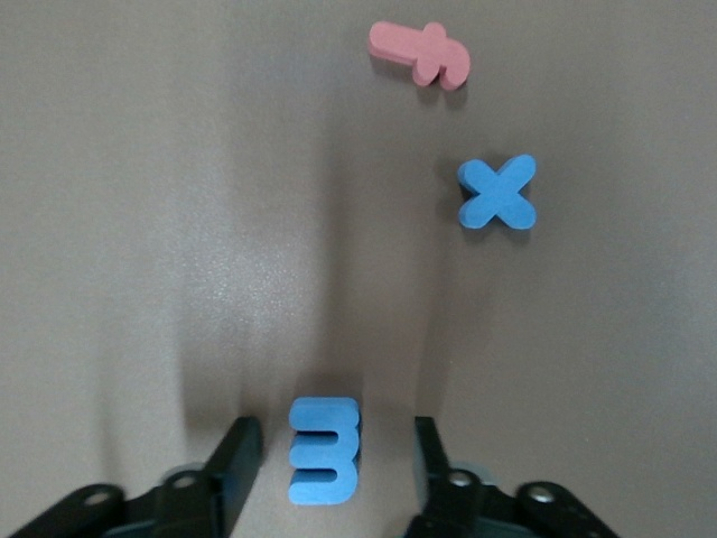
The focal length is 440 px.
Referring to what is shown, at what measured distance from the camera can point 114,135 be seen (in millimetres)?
144

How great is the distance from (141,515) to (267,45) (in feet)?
0.469

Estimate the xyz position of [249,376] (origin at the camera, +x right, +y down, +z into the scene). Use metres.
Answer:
(-0.040, 0.036, 0.154)

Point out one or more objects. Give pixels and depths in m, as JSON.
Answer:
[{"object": "brown table", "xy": [157, 224], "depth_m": 0.147}]

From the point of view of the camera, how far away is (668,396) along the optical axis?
162 mm

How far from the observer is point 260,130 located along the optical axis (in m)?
0.146

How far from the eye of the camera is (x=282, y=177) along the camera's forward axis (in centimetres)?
14.8

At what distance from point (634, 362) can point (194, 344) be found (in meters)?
0.161

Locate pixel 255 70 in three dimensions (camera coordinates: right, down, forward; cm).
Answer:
(-3.5, -6.8, 14.4)

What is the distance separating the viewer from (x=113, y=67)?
0.464 ft

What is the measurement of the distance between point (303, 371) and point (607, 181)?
0.421 ft

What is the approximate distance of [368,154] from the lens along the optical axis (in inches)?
5.85

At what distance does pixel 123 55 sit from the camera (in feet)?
0.464

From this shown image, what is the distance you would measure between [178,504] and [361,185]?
0.107 m

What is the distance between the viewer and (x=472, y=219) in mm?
147
